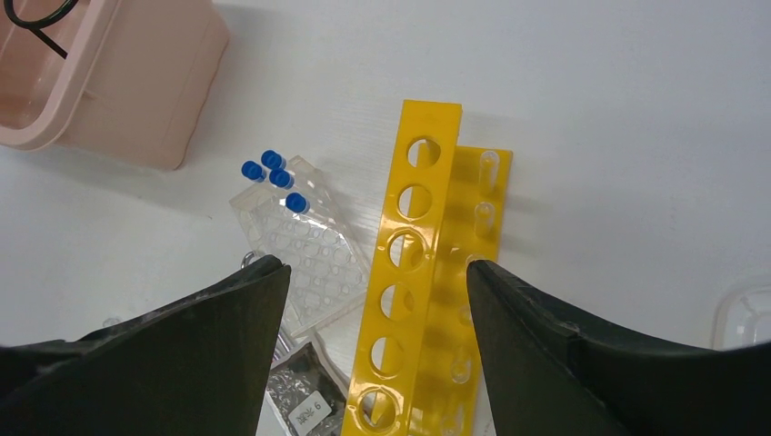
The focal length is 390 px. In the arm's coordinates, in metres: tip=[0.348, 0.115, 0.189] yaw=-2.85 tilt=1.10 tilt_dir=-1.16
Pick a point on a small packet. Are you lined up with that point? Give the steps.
Small packet: pixel (306, 390)
Spot straight below the gripper: (413, 277)
Gap right in the image: about -0.101 m
Gap up in the image: about -0.087 m
Image right, in the arm's axes = (cos(yaw), sin(yaw)) = (cos(-2.85), sin(-2.85)) = (-0.958, -0.287)
Image up, in the arm's axes = (-sin(yaw), cos(yaw)) = (0.287, -0.958)
Move = gap right * image right + gap up * image up = -0.101 * (-0.958, -0.287) + (-0.087) * (0.287, -0.958) = (0.072, 0.112) m
Target = tip + move = (0.348, 0.115) + (0.072, 0.112) = (0.420, 0.227) m
Length of the move = sqrt(0.072^2 + 0.112^2) = 0.133 m
Lined up (within 0.02 m)? 0.133 >= 0.02, so no
